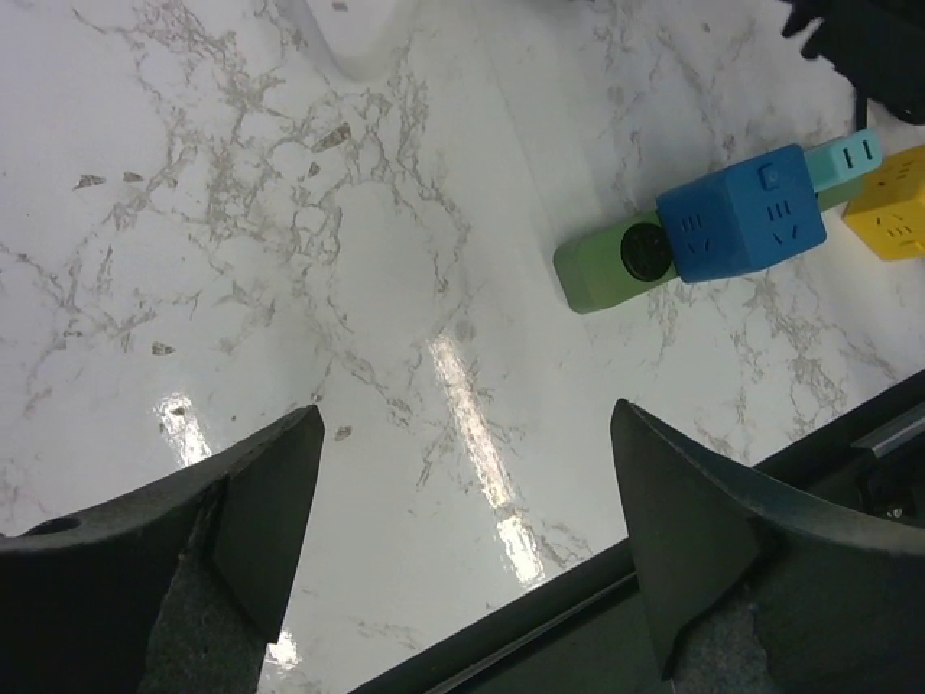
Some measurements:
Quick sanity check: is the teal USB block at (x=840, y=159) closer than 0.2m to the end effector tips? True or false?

False

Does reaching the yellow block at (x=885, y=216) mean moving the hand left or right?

Right

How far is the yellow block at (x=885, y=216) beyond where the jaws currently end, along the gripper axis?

About 0.260m

